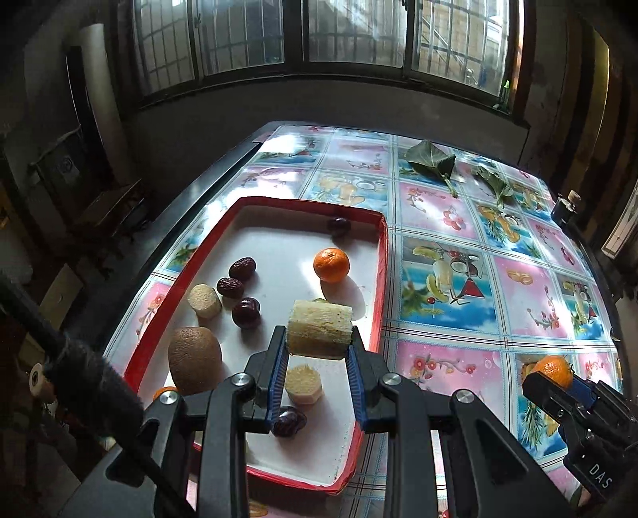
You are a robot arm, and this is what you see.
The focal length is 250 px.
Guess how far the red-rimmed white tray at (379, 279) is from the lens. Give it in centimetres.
23.8

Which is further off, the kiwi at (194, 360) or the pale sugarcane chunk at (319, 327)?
kiwi

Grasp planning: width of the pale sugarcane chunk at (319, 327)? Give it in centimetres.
2.8

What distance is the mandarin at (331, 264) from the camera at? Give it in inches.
9.3

